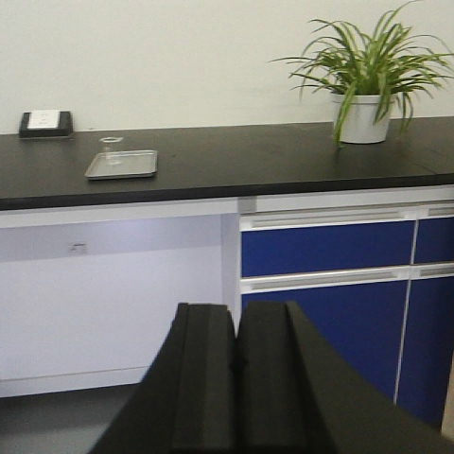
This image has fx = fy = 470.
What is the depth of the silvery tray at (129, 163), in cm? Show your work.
True size ~ 15.0 cm
Edge pixels: (89, 166), (156, 162)
Size in the image = sqrt((156 - 89)**2 + (166 - 162)**2) = 67 px
Distance from the camera = focal length * true size / size in the image = 470 * 15.0 / 67 = 105.2 cm
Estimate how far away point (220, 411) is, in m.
0.073
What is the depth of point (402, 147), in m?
1.254
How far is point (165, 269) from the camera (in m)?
1.382
